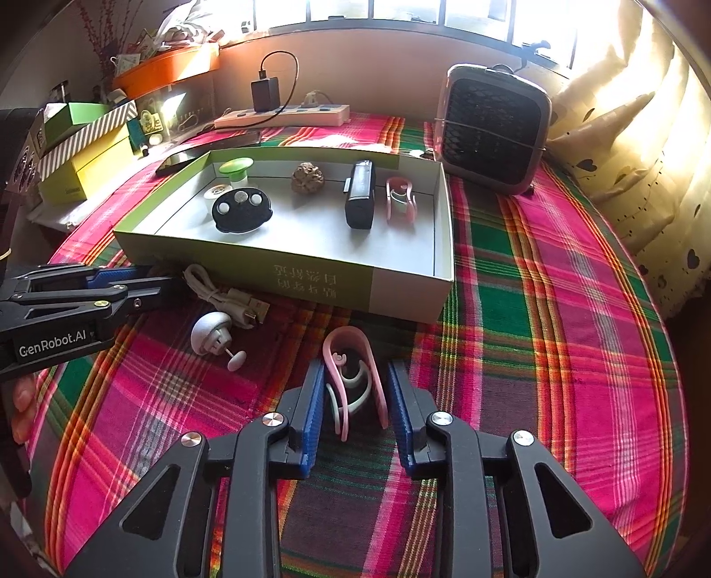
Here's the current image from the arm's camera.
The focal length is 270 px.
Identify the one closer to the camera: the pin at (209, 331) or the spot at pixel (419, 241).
the pin at (209, 331)
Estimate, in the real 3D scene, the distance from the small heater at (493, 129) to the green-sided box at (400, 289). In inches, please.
8.2 inches
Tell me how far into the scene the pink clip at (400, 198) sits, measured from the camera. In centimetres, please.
20.3 centimetres
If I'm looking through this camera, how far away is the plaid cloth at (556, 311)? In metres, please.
0.153 metres
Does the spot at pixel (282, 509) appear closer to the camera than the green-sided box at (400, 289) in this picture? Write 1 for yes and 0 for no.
1
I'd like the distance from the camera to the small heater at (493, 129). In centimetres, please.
20.2 centimetres
